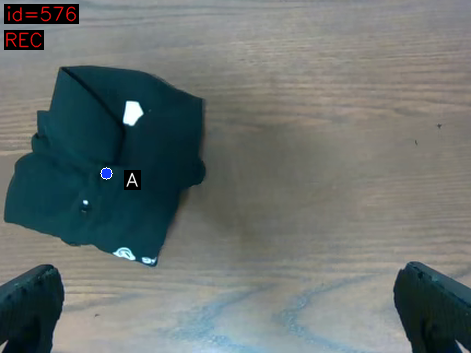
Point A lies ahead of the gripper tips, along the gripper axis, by 25.4 centimetres.
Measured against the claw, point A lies left.
